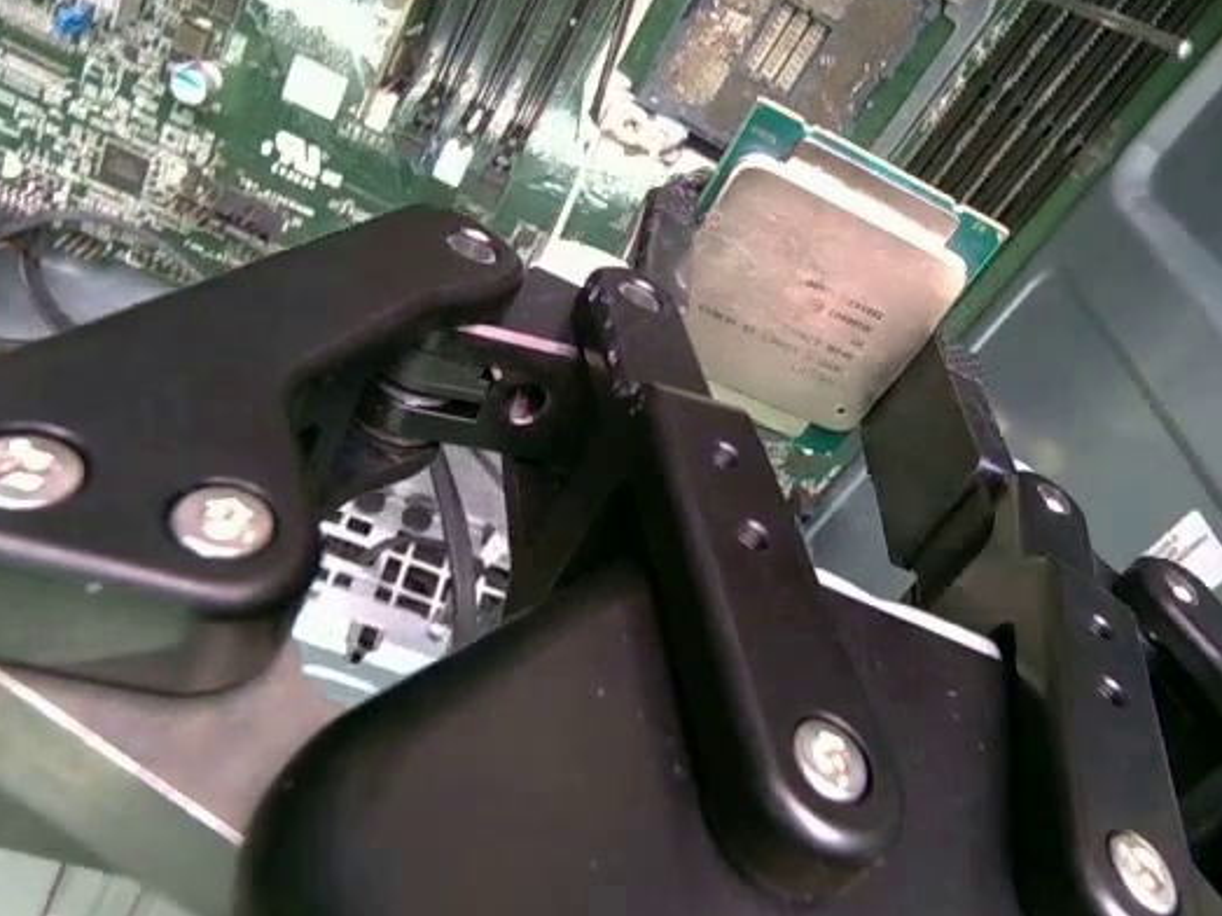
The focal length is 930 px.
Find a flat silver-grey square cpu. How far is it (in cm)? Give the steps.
Location: (825, 297)
Opposite edges: (697, 220), (921, 347)
Span in the image = sqrt((921 - 697)**2 + (347 - 220)**2) = 257 px
True span ~ 4.3 cm
Depth = focal length * true span / span in the image = 930 * 4.3 / 257 = 15.6 cm
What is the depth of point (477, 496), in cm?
32.0
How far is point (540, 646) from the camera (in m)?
0.069
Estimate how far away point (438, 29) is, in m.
0.217
